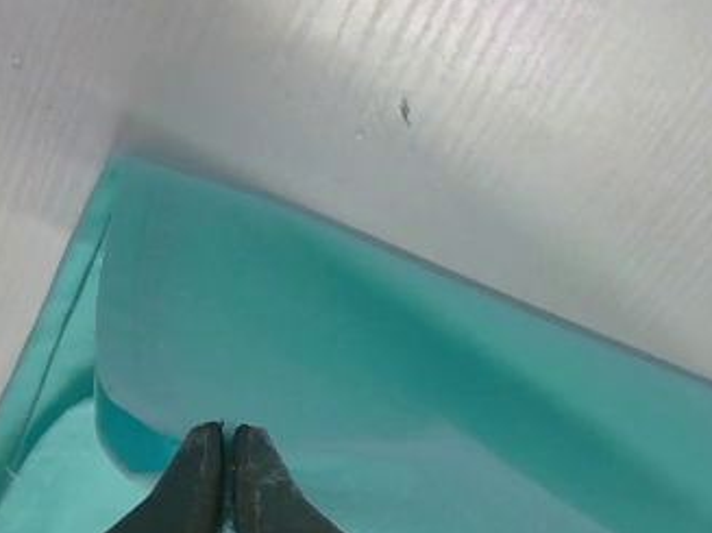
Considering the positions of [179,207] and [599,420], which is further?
[599,420]

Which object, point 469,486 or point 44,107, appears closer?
point 44,107

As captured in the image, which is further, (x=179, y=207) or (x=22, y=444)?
(x=22, y=444)

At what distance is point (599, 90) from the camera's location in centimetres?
24.4

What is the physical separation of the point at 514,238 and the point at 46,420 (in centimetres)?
15.7

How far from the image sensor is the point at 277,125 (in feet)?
0.772

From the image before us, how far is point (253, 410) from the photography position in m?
0.252

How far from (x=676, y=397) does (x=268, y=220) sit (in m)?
0.150

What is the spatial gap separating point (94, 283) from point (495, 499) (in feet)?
0.498

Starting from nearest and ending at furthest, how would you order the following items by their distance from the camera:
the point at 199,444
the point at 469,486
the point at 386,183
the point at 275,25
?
the point at 199,444 < the point at 275,25 < the point at 386,183 < the point at 469,486

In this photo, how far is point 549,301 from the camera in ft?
0.902

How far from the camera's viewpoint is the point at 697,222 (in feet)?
0.881

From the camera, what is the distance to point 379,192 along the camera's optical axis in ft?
0.819

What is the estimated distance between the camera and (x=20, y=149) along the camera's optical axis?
0.745ft

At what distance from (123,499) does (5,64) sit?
0.152m

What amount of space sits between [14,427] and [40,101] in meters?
0.111

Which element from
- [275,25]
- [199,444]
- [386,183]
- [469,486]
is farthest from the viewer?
[469,486]

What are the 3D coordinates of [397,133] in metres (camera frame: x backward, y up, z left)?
(-0.242, 0.036, -0.011)

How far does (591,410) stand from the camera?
28.8 centimetres

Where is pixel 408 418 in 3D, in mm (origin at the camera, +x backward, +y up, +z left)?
(-271, -48, -16)

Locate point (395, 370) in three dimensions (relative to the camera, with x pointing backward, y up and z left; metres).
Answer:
(-0.267, -0.033, -0.012)

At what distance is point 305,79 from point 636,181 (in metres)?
0.100

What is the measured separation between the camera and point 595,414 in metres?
0.289
